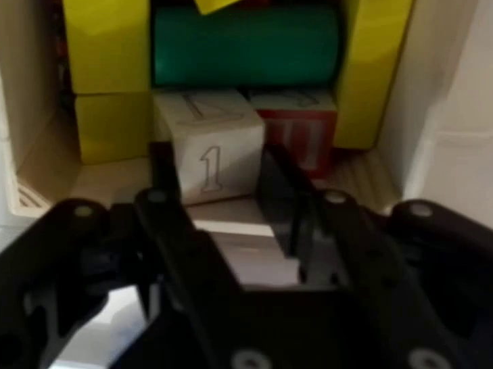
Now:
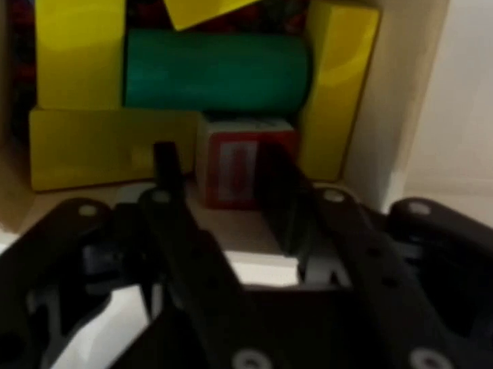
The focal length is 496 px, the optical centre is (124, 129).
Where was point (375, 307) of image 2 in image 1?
on the gripper
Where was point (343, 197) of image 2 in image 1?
on the gripper
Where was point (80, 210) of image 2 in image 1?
on the gripper
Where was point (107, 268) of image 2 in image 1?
on the gripper
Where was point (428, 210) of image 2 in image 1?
on the gripper
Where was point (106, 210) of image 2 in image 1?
on the gripper
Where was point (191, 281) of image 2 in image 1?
on the gripper
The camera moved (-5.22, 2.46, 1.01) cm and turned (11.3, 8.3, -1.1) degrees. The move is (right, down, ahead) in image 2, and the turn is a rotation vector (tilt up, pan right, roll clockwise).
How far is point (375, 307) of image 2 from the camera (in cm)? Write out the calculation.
Same point in image 1: it moves with the camera, so can't triangulate
Depth by eye ≈ 8.1 cm
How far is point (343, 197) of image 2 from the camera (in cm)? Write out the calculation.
Same point in image 1: it moves with the camera, so can't triangulate
Depth by eye ≈ 12.7 cm
